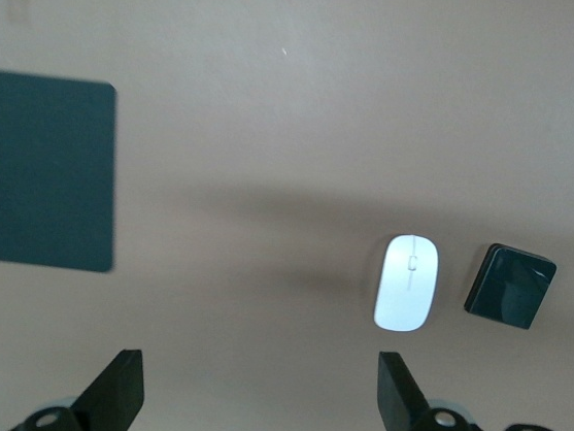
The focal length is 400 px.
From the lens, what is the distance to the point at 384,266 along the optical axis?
1.412 ft

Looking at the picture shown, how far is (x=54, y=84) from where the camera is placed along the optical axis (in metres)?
0.404

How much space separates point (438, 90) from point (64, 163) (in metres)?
0.399

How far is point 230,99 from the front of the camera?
16.06 inches

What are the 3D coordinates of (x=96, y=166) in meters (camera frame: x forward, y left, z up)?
(0.424, 0.204, 0.052)

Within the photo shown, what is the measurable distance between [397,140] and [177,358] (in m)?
0.356

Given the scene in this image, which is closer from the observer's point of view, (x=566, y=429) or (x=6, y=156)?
(x=6, y=156)

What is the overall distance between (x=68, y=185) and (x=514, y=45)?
48.4cm

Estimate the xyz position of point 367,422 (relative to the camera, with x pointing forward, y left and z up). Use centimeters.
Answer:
(49.8, -10.0, -25.7)

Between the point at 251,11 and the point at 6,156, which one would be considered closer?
the point at 251,11

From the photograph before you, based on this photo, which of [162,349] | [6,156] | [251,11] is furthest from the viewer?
[162,349]

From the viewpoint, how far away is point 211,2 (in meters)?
0.386

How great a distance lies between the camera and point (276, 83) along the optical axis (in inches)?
15.88

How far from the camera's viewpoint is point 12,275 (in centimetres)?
45.7

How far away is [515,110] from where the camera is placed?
0.406 meters

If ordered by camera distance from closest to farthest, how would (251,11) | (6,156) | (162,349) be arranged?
(251,11), (6,156), (162,349)

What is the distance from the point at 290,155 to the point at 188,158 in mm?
108

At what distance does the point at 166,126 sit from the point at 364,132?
0.206 metres

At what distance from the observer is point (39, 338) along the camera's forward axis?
47.5 centimetres

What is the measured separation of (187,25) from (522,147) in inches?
14.46

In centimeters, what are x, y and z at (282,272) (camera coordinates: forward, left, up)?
(45.2, 0.5, -6.4)

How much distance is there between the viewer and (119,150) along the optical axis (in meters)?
0.421

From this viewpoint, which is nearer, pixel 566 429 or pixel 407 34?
pixel 407 34
